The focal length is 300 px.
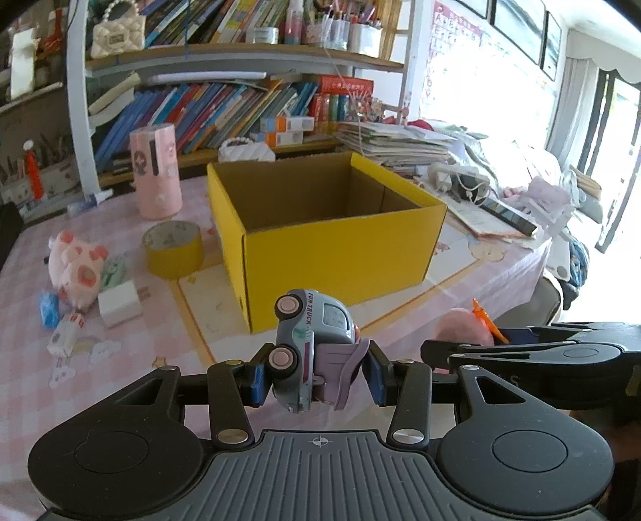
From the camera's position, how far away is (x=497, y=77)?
1441 mm

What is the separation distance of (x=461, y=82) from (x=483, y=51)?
13.15 inches

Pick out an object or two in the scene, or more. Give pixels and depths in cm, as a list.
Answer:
- grey-blue toy truck [309, 345]: 12.2 cm
- yellow tape roll [174, 249]: 34.0 cm
- open yellow cardboard box [341, 257]: 29.3 cm
- pink pig plush [76, 271]: 26.3 cm
- white block [120, 307]: 27.7 cm
- pink cylinder [156, 170]: 42.1 cm

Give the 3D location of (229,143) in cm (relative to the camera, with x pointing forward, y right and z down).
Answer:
(71.0, -24.5, -35.1)

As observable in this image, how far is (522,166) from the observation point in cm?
169.4

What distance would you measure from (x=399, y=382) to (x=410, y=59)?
1.02 m

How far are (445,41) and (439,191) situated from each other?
3.795ft

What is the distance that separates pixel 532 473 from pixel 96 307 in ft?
1.36

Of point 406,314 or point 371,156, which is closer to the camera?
point 406,314

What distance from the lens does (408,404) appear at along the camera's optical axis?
7.3 cm

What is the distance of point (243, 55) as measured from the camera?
60.4 centimetres

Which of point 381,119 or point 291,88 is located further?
point 381,119

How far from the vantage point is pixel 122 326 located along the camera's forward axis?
0.927 feet

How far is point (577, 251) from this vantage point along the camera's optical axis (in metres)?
1.21

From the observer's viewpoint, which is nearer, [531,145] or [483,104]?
[483,104]

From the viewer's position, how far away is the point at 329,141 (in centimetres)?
84.2

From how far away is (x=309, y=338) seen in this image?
0.12 meters

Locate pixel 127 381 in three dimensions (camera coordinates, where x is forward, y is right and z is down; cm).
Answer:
(23.3, -18.7, 10.1)
